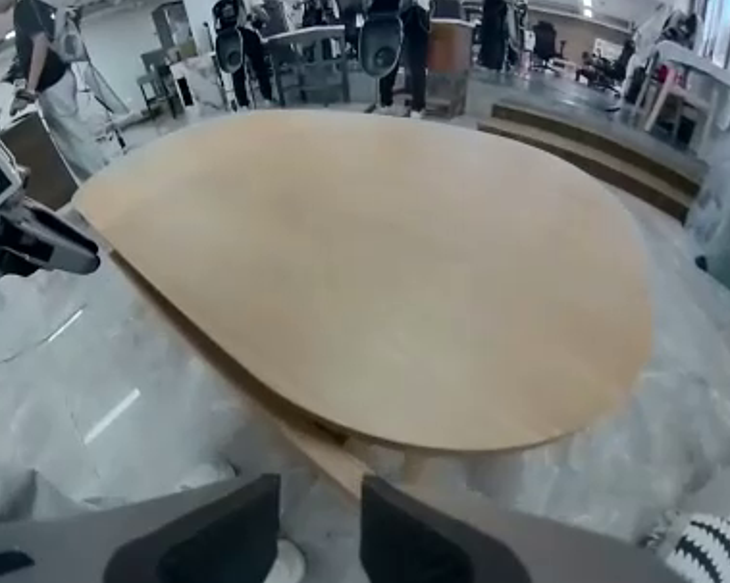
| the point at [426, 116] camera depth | 88.3 inches. |
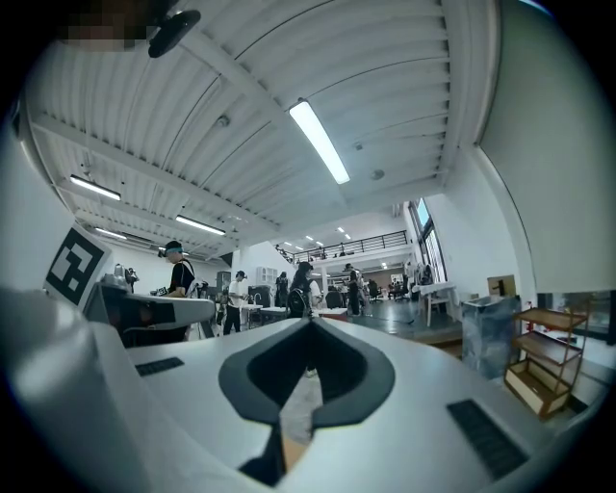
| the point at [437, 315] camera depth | 93.6 inches. |
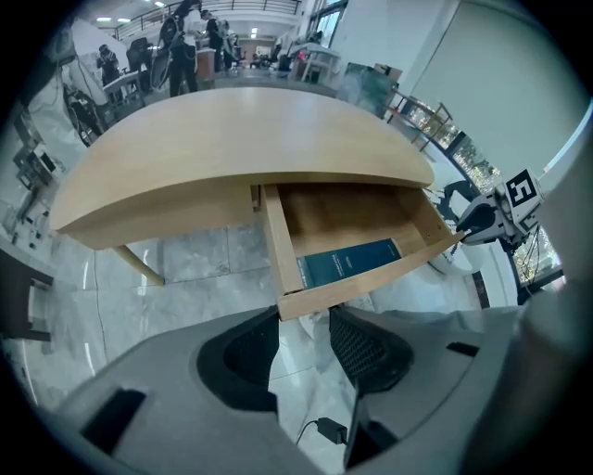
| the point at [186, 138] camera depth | 5.0 inches. |
